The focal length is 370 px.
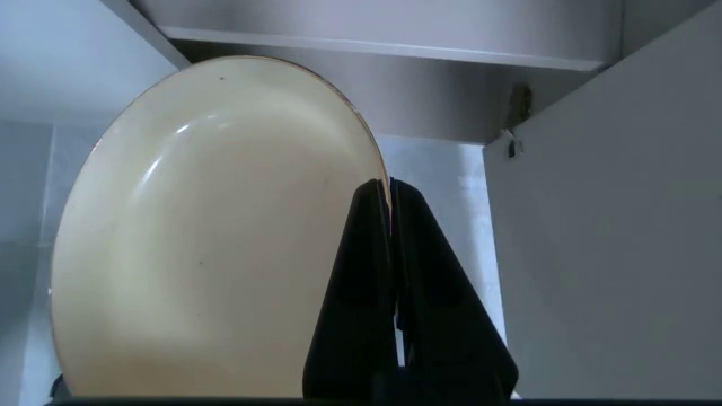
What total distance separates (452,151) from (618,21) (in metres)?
0.421

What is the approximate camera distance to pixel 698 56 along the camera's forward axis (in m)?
0.217

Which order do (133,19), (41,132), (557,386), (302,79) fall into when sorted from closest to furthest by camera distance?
(302,79), (133,19), (557,386), (41,132)

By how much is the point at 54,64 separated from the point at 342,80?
0.388 metres

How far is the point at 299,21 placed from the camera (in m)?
0.345

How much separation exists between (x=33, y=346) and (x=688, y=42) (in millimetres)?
1008

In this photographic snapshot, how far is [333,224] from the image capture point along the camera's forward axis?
0.502 feet

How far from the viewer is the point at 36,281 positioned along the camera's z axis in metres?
0.682

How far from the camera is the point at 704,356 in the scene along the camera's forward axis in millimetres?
227

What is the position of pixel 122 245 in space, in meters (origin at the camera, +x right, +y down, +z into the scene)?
(-0.109, 0.020, 0.165)

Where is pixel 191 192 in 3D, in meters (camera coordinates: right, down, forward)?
(-0.079, -0.005, 0.170)

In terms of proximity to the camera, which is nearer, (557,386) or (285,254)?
(285,254)

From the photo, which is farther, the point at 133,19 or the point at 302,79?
the point at 133,19

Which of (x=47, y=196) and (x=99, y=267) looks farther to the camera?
(x=47, y=196)

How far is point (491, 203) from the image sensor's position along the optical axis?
0.596m

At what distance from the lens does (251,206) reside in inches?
6.48

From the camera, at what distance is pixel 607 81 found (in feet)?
0.984

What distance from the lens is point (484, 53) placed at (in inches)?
13.14

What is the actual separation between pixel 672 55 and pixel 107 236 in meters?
0.341

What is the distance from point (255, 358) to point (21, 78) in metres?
0.423

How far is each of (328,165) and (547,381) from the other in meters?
0.445

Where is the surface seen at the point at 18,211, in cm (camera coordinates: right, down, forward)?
(-60.4, 1.6, 63.9)

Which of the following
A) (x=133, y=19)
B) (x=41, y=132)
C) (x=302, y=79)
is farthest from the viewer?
(x=41, y=132)
